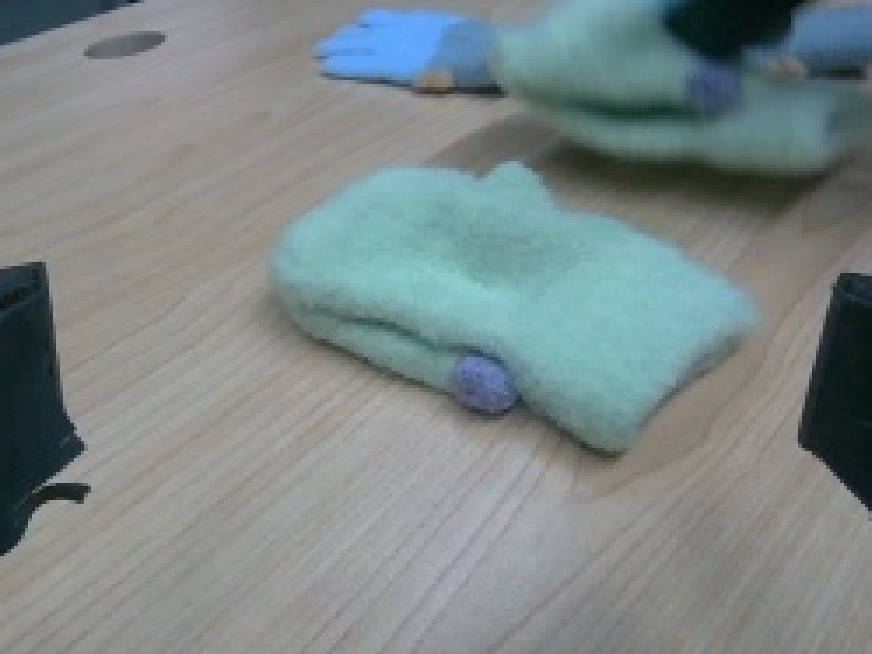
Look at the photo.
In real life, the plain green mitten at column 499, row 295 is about 0.106 m long.
